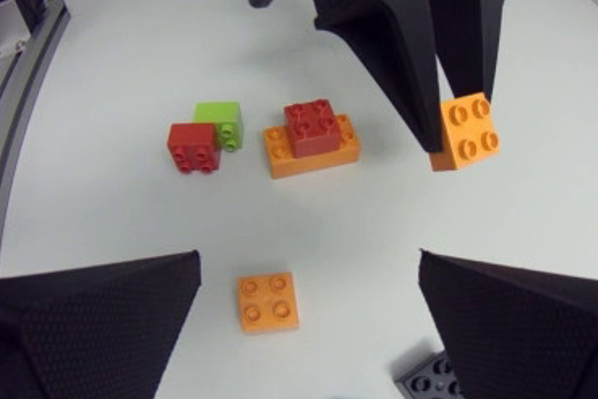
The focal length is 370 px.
[request] Does a 4.5 centimeters opening suffice to grasp the orange brick located at (266, 289) across its width?
(A) Yes
(B) No
[reply] (A)
[request] What is the depth value of the orange brick located at (266, 289)?
(A) 155 centimeters
(B) 20 centimeters
(C) 39 centimeters
(D) 78 centimeters
[reply] (B)
